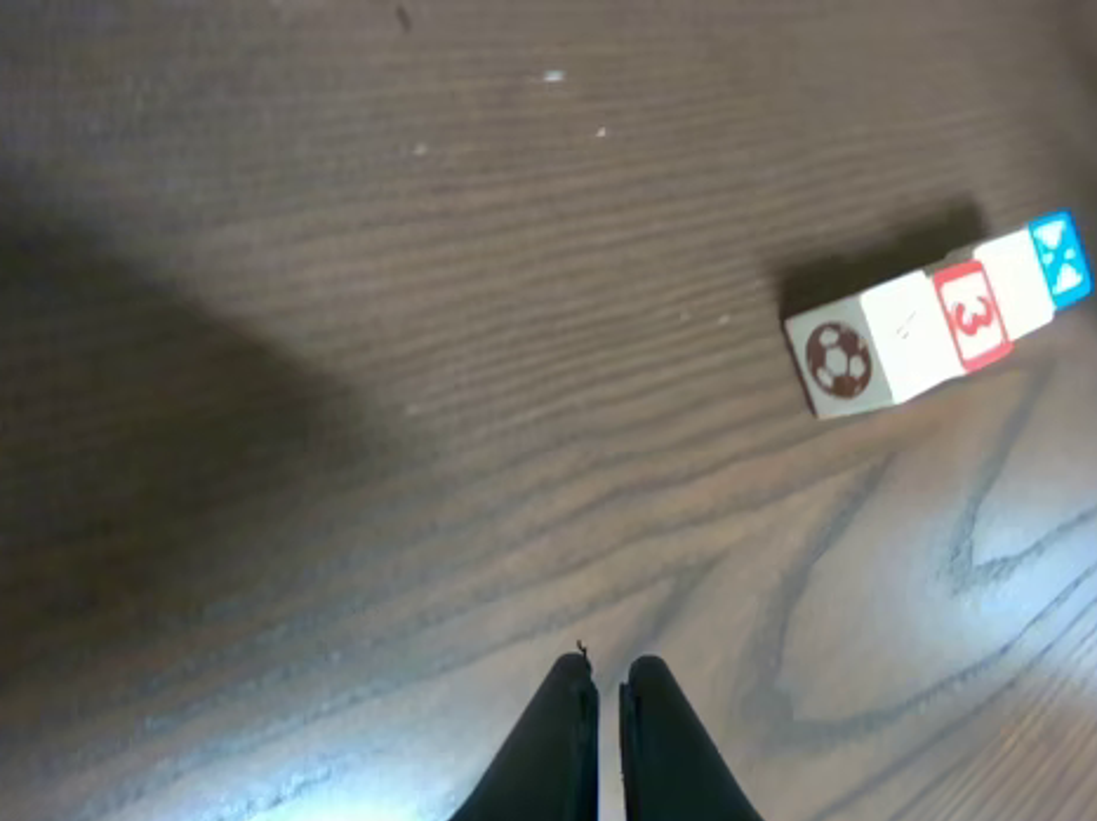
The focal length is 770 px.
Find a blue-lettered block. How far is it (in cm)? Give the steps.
Location: (1053, 231)
Edges: (1047, 214), (1076, 299)
Size in pixels = sqrt((1076 - 1047)^2 + (299 - 214)^2) = 90 px
Actual size ≈ 3.0 cm
Distance = focal length * actual size / size in pixels = 770 * 3.0 / 90 = 25.7 cm
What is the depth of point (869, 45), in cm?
26.6
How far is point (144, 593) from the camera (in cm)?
12.9
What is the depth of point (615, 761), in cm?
17.1
